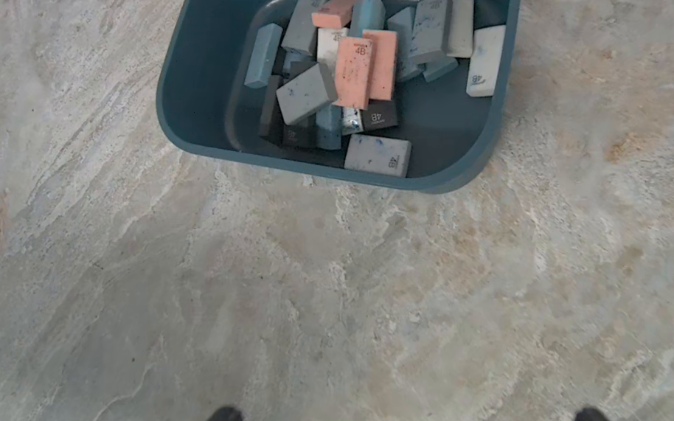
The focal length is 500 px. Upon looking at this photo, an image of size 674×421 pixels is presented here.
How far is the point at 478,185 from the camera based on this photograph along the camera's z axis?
31.9 cm

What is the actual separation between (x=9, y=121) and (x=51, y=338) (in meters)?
0.219

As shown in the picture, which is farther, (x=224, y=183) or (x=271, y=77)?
(x=224, y=183)

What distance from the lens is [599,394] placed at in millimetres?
269

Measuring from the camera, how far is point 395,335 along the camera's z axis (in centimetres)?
32.7

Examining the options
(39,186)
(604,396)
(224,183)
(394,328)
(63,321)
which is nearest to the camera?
(604,396)

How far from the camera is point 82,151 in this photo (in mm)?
484

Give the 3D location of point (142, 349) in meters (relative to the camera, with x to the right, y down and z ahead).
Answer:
(-0.140, 0.093, 0.411)

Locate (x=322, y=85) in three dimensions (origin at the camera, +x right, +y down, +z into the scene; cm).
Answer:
(-0.8, -7.8, 32.7)

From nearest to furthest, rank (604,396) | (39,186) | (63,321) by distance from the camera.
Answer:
(604,396) < (63,321) < (39,186)

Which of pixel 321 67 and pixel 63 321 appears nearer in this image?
pixel 321 67

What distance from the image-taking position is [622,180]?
280 mm

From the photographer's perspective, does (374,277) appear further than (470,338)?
Yes

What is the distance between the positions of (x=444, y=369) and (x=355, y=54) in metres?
0.196

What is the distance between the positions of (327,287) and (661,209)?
0.218 m

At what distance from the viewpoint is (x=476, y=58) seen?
0.320 metres

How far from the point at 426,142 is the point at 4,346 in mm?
388

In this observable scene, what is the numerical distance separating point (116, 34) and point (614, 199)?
0.461m

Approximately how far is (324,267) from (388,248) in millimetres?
49

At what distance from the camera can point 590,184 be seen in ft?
0.945

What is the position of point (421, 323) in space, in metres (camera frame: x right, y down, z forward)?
(0.055, 0.066, 0.321)

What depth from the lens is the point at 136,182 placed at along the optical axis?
0.450 meters

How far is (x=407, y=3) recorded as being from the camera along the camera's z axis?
36.3 cm
